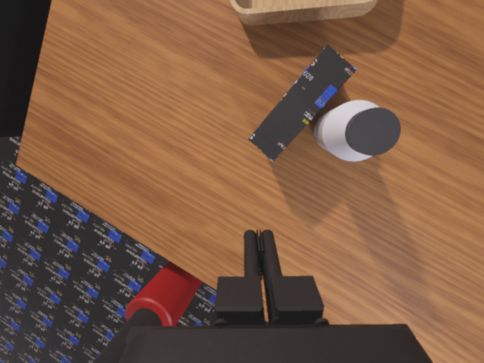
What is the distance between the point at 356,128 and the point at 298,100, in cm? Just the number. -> 9.9
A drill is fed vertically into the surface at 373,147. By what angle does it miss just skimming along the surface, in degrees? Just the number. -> 90
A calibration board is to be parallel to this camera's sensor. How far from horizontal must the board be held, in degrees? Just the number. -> 17
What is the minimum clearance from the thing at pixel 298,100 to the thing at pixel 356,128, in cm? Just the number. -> 0.8
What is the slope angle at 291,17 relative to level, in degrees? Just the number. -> 90
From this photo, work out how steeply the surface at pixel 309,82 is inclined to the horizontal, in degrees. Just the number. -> 0
